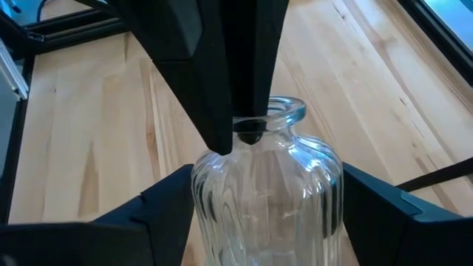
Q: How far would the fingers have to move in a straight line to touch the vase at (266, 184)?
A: 2.8 cm
